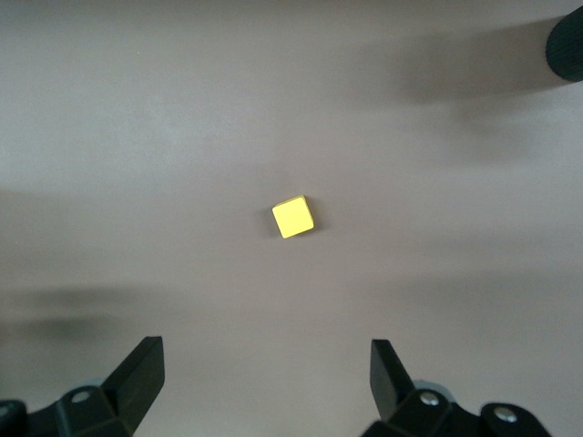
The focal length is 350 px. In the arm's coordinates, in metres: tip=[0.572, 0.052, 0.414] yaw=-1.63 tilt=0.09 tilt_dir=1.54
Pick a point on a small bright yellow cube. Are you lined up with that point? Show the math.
Small bright yellow cube: pixel (292, 214)
Where the gripper would land: (306, 230)
Offset right in the picture ≈ -0.019 m
Offset up in the picture ≈ 0.024 m
Picture right, in the arm's axes = (cos(yaw), sin(yaw)) = (cos(-1.63), sin(-1.63)) = (-0.059, -0.998)
Picture up, in the arm's axes = (-sin(yaw), cos(yaw)) = (0.998, -0.059)
Move = offset right × picture right + offset up × picture up = -0.019 × (-0.059, -0.998) + 0.024 × (0.998, -0.059) = (0.025, 0.018) m
New position = tip + move = (0.572, 0.052) + (0.025, 0.018) = (0.597, 0.070) m
Distance to move = √(0.025² + 0.018²) = 0.031 m
Lined up (within 0.02 m)? 0.031 ≥ 0.02, so no
